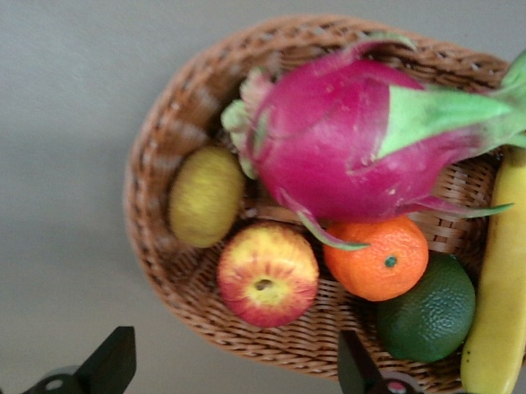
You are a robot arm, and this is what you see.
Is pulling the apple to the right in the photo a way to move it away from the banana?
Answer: no
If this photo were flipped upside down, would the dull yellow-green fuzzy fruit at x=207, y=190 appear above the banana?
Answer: no
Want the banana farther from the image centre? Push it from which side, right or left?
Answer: left
